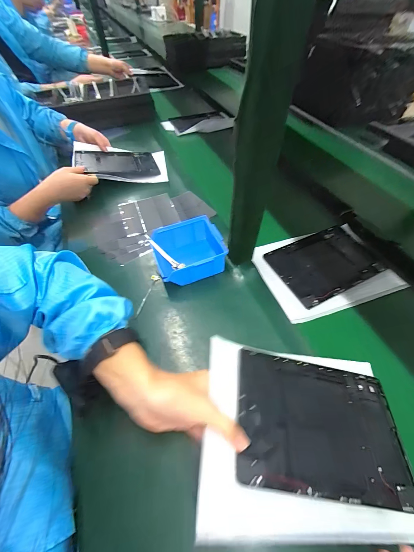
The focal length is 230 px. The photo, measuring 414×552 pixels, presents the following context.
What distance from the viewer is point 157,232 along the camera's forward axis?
19.65 inches

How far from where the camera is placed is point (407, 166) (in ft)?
2.48

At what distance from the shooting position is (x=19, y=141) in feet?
2.45

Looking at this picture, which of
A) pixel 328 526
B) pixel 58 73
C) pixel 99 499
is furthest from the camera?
pixel 58 73

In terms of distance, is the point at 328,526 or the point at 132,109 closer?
the point at 328,526

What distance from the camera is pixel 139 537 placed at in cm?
29.3

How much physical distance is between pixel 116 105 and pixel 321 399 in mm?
1113

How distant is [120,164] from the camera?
2.349 ft

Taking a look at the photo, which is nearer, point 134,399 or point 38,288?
point 134,399

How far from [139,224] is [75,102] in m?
0.71

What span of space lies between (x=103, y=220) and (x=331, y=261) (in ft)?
1.89

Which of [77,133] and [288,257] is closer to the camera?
[288,257]

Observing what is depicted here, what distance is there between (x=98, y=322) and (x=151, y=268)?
0.758 ft

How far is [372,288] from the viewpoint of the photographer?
47.2 cm

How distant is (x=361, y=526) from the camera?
10.01 inches

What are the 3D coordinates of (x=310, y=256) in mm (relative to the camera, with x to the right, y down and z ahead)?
(238, -45, 529)

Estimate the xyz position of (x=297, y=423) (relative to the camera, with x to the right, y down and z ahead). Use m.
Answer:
(0.121, 0.196, 0.307)

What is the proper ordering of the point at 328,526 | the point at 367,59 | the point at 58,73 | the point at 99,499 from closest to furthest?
the point at 328,526 → the point at 99,499 → the point at 367,59 → the point at 58,73

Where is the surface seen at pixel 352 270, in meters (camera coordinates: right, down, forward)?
(0.324, -0.013, 0.509)

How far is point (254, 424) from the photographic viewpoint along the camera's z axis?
0.29 metres

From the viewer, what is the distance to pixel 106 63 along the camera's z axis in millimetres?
1146

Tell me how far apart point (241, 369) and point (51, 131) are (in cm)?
90.1

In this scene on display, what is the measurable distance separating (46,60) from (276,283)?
159.9 centimetres
